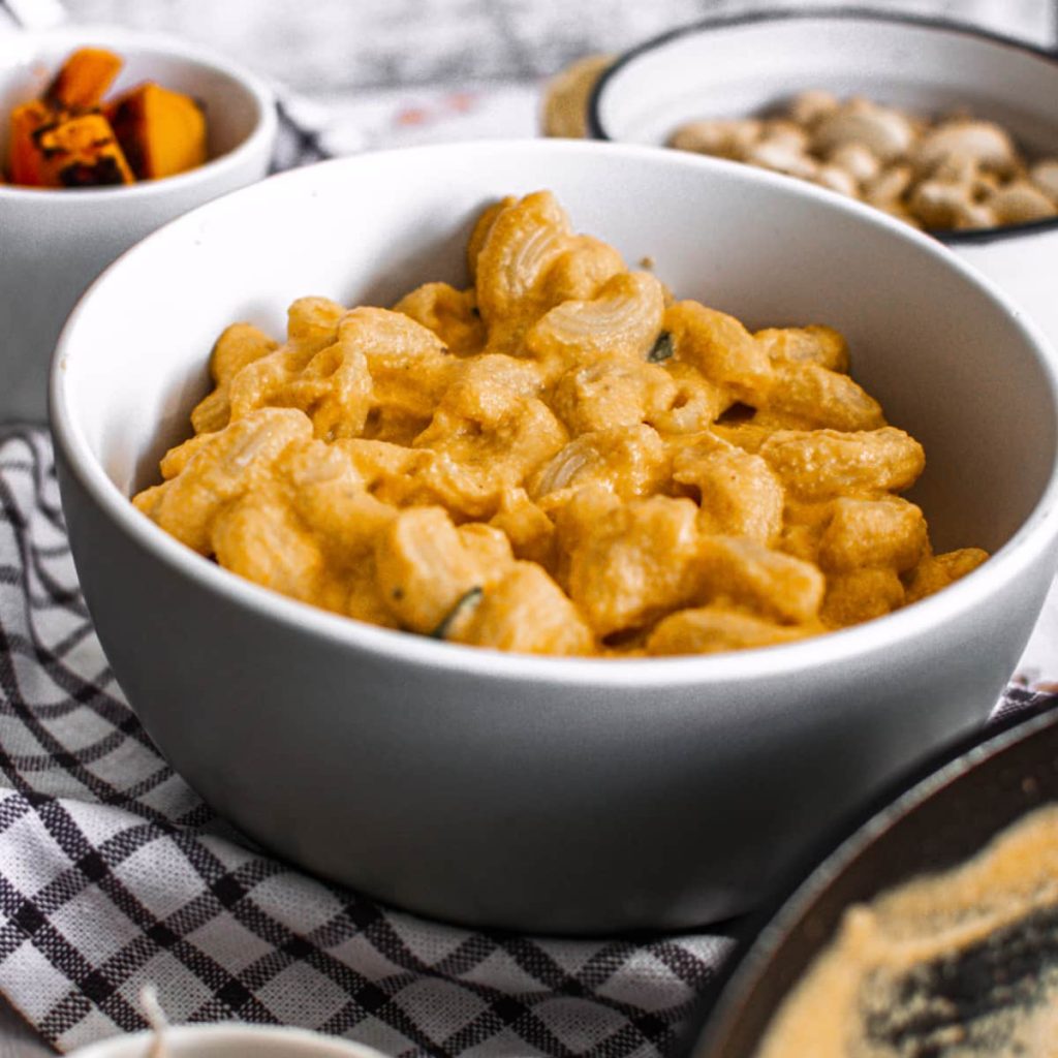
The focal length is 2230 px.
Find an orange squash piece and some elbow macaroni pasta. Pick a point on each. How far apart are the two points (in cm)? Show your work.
Orange squash piece: pixel (82, 153), depth ≈ 45.3 cm
Elbow macaroni pasta: pixel (553, 465), depth ≈ 34.7 cm
Gap in the image plane ≈ 11.5 cm
Depth gap = 45.3 - 34.7 = 10.6 cm
Total distance = sqrt(gap in the image plane^2 + depth gap^2) = sqrt(11.5^2 + 10.6^2) = 15.6 cm
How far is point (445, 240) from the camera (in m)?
0.405
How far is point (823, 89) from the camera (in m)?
0.582
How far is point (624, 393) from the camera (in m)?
0.356
